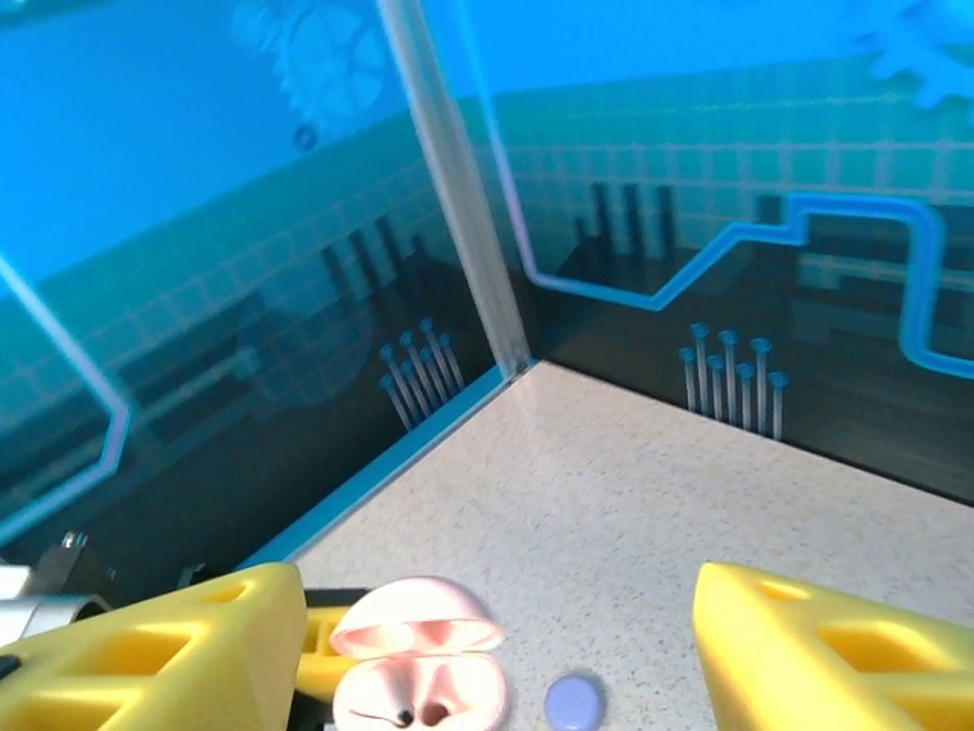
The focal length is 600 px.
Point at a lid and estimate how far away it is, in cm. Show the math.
Pixel: (420, 616)
Edges: (340, 621), (487, 611)
Span in the image = √((487 − 340)² + (621 − 611)²) = 147 px
Actual span ≈ 4.2 cm
Depth = focal length × actual span / span in the image = 600 × 4.2 / 147 = 17.1 cm
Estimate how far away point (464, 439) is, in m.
0.842
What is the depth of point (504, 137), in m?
0.746
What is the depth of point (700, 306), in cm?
66.5
